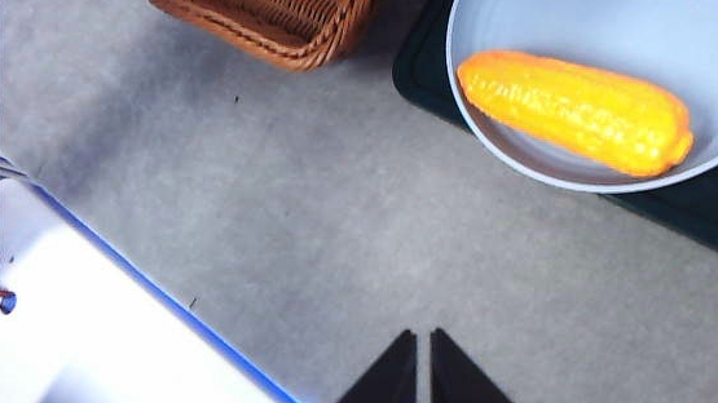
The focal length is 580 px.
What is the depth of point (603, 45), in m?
0.35
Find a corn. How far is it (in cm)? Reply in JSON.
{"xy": [577, 110], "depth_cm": 30.7}
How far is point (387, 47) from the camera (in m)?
0.42
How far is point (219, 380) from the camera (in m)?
0.40
